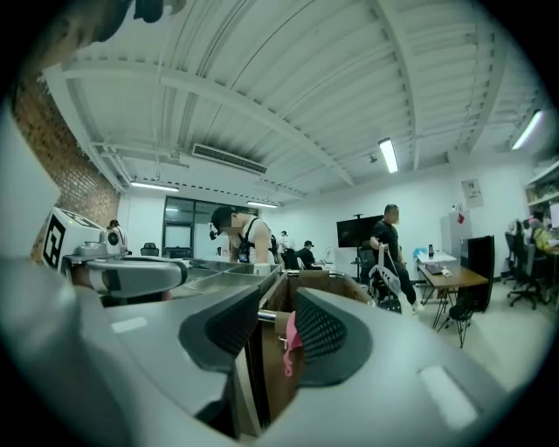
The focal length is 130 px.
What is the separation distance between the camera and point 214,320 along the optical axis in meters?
0.055
